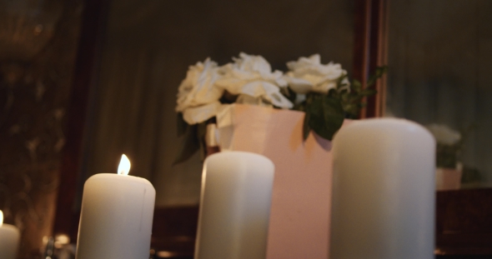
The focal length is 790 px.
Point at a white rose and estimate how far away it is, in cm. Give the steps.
Location: (253, 81)
Opposite edges: (223, 67), (293, 105)
Size in the image = sqrt((293 - 223)^2 + (105 - 67)^2) = 80 px
True size ≈ 10.1 cm
Depth = focal length * true size / size in the image = 790 * 10.1 / 80 = 99.7 cm
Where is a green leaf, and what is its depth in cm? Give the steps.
Location: (326, 116)
Opposite edges: (325, 95), (326, 138)
Size in the image = sqrt((326 - 325)^2 + (138 - 95)^2) = 43 px
True size ≈ 5.3 cm
Depth = focal length * true size / size in the image = 790 * 5.3 / 43 = 97.4 cm
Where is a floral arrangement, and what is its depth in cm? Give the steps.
Location: (269, 92)
Opposite edges: (178, 98), (373, 88)
Size in the image = sqrt((373 - 178)^2 + (98 - 88)^2) = 195 px
True size ≈ 25.1 cm
Depth = focal length * true size / size in the image = 790 * 25.1 / 195 = 101.7 cm
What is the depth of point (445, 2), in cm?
119.5
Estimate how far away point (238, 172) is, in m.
0.826
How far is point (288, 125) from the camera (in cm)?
97.6
